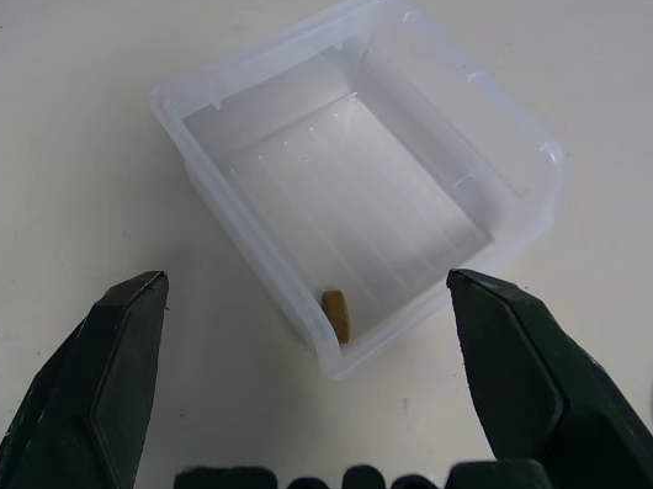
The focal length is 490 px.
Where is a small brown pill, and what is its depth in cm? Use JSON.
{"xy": [334, 306], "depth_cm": 17.7}
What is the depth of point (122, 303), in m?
0.10
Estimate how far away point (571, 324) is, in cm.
18.1
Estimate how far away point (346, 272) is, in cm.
18.5
